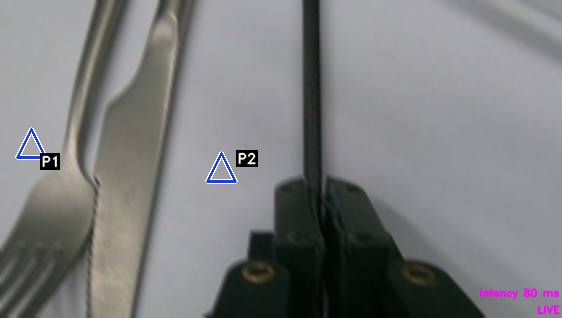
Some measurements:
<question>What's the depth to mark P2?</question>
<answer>Roughly 11.9 centimetres.</answer>
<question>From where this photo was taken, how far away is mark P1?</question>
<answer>Roughly 12.7 centimetres.</answer>
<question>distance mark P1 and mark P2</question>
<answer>Roughly 6.4 centimetres.</answer>
